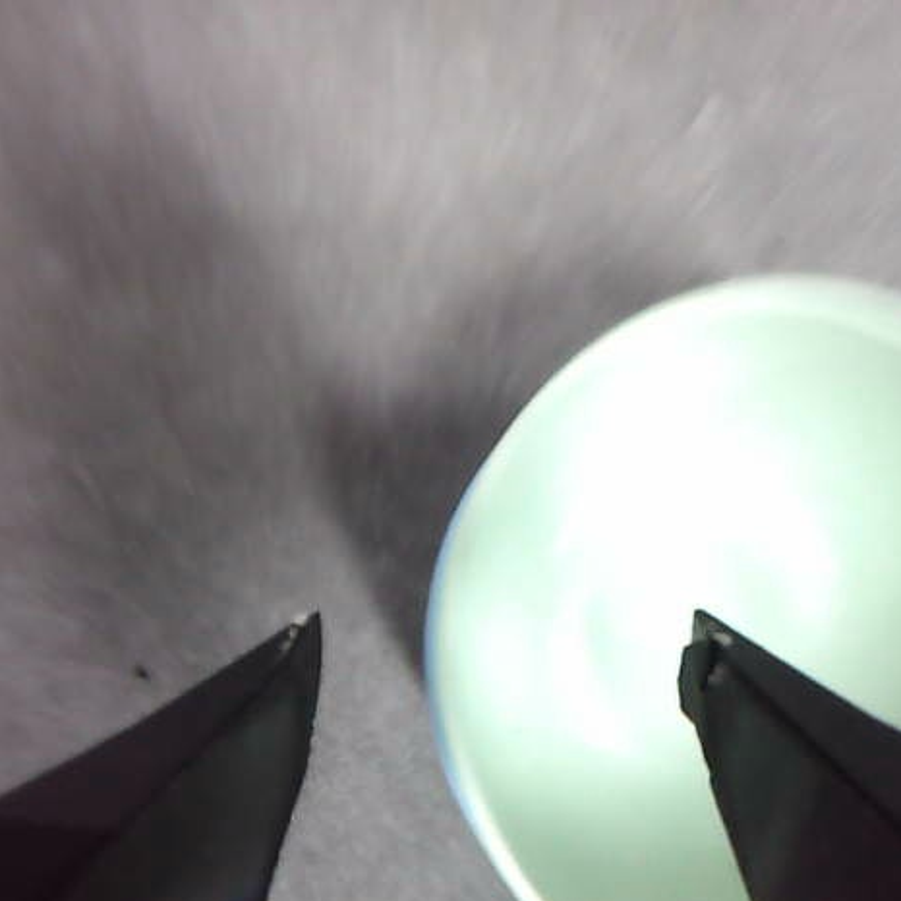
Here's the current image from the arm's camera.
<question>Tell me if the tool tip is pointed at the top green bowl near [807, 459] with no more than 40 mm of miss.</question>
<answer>No</answer>
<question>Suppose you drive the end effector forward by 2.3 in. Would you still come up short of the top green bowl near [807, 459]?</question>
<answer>Yes</answer>
